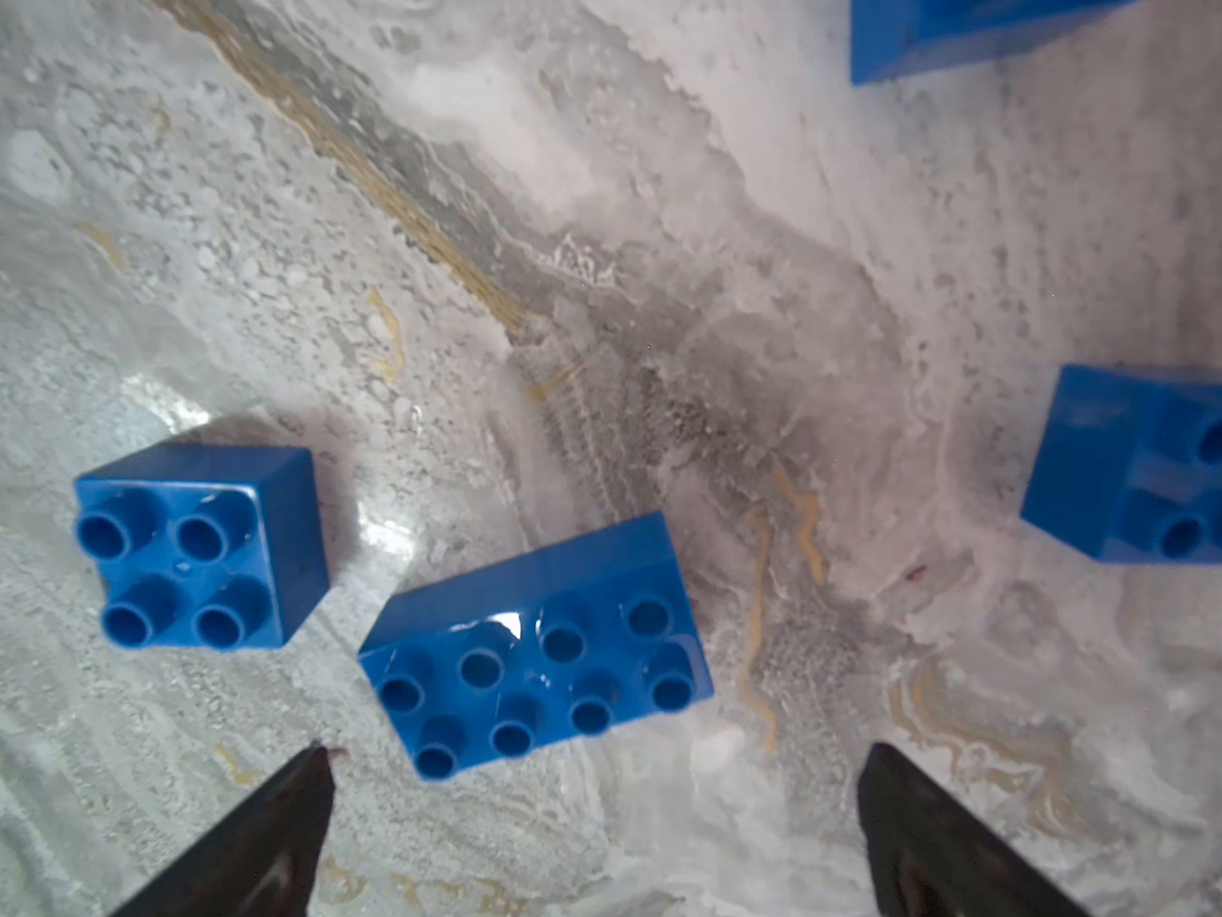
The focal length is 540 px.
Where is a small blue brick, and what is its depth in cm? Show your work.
Position in the image: (520, 655)
Edges: (382, 702), (688, 604)
Size in pixels = √((688 - 382)² + (702 - 604)²) = 321 px
Physical size ≈ 6.1 cm
Depth = focal length × physical size / size in pixels = 540 × 6.1 / 321 = 10.3 cm
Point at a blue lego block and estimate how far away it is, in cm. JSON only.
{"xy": [199, 522], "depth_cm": 9.3}
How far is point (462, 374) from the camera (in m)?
0.11
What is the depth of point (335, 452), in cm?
11.1
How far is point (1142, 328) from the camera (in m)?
0.10
